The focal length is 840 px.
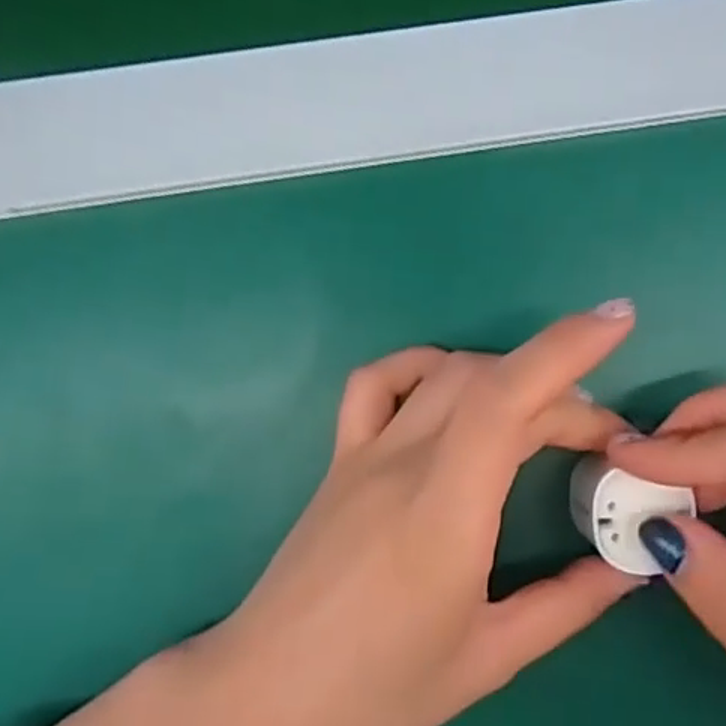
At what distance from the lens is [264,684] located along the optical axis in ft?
0.726

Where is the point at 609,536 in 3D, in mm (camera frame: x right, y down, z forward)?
(68, 46, 222)

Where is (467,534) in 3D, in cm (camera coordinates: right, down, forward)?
(2.6, 4.0, 19.6)

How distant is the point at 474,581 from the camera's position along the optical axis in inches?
8.00

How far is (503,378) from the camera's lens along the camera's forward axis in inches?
7.63

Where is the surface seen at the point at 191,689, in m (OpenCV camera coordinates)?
(-0.042, 0.084, 0.229)

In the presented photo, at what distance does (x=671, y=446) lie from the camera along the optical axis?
0.205 metres

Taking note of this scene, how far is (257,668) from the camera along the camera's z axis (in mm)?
226

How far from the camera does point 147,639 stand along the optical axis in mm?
265

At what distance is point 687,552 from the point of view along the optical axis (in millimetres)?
204

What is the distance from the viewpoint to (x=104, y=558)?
27.0 cm

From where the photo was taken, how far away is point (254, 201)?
0.267 metres

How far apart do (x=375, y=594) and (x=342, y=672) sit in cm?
2.1
